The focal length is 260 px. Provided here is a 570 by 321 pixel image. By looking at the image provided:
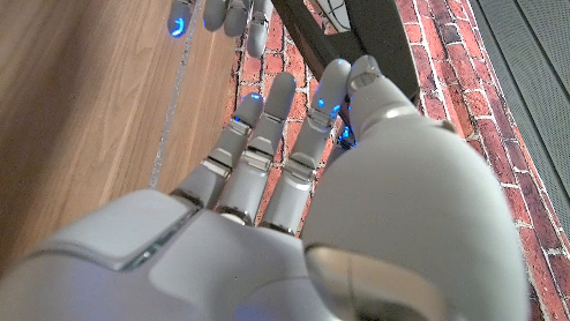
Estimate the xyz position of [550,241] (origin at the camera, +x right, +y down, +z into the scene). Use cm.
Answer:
(63.0, 17.9, 57.0)

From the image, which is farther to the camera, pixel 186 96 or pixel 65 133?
pixel 186 96

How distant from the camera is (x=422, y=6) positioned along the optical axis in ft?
3.017

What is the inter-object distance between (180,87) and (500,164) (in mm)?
776

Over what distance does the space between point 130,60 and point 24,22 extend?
0.118 meters

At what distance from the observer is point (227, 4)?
0.203 m

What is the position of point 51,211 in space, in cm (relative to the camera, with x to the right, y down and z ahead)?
(-17.7, 3.7, 20.4)

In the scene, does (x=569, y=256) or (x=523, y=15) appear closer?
(x=569, y=256)

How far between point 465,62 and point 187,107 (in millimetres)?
853

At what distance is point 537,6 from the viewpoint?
1.269 meters

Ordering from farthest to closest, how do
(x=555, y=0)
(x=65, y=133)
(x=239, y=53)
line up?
(x=555, y=0) → (x=239, y=53) → (x=65, y=133)

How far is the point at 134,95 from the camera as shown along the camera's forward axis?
0.310 m

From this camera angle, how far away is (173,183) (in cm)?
41.6

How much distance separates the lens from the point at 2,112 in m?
0.171

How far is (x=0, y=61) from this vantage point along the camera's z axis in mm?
170

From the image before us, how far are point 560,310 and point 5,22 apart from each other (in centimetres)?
90.7

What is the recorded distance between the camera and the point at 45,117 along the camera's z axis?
0.199 meters

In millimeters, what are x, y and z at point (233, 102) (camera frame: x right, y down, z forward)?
(-144, -152, 745)

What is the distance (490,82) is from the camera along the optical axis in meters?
0.775

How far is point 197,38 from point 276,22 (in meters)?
0.477

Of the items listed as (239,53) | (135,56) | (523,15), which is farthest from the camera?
(523,15)

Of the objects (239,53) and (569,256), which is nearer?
(569,256)

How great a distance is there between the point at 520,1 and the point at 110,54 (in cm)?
195.3
